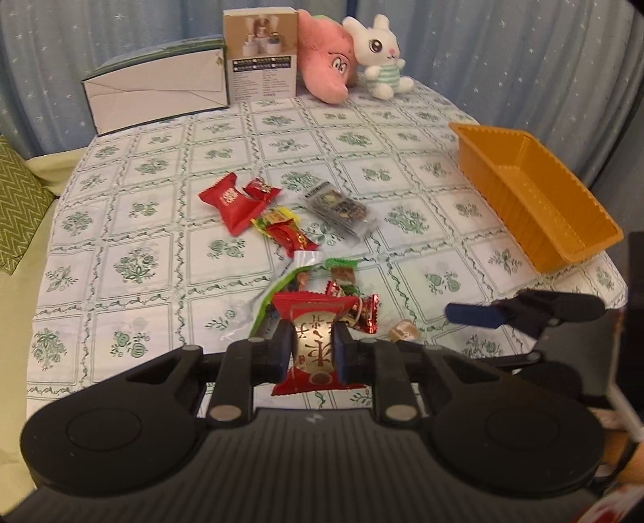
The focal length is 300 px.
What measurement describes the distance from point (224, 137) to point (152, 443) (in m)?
0.450

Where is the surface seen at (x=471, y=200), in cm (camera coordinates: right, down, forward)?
(21.8, -7.5, 37.1)

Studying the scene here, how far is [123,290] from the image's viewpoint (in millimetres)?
252

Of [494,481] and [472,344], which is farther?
[472,344]

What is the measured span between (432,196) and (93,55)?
1022 millimetres

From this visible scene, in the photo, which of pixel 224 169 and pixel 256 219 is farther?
pixel 224 169

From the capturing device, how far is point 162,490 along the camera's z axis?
0.113 ft

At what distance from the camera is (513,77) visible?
28.00 inches

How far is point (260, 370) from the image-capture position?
9.2 cm

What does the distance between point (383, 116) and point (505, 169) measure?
24.3 cm

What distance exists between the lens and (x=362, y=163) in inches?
15.68

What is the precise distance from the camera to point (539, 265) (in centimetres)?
29.0

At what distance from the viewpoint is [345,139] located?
1.419 feet

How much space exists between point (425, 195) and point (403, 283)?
146 millimetres

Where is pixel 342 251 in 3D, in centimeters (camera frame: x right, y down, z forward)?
(2.9, -0.3, 30.2)

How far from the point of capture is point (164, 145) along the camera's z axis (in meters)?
0.409

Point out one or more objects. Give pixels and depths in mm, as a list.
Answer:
- pink plush [326,68]: 497 mm
- white rabbit plush [382,56]: 489 mm
- brown carton [262,56]: 459 mm
- orange basket [535,193]: 406 mm
- red snack packet [312,308]: 143 mm
- white-and-green box [157,93]: 428 mm

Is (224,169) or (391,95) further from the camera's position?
(391,95)
